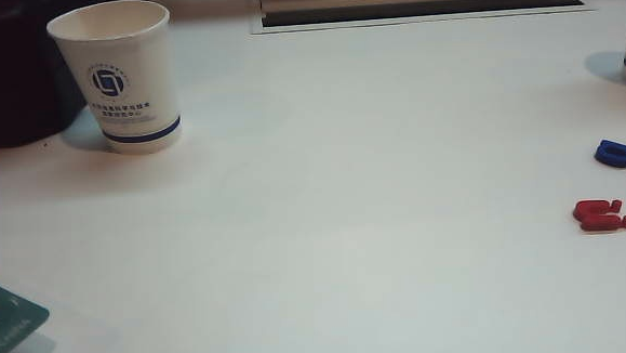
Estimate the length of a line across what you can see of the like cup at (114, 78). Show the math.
Actual size ≈ 10.2 cm
Endpoints: (106, 2), (122, 152)
Size in the image = √((122 - 106)² + (152 - 2)²) = 151 px
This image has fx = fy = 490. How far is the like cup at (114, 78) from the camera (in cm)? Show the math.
Depth = focal length · actual size / size in the image = 490 · 10.2 / 151 = 33.1 cm
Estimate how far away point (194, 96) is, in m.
0.417
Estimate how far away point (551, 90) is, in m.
0.413
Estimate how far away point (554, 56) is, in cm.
46.4
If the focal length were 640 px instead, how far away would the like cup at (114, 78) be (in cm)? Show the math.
Depth = focal length · actual size / size in the image = 640 · 10.2 / 151 = 43.2 cm
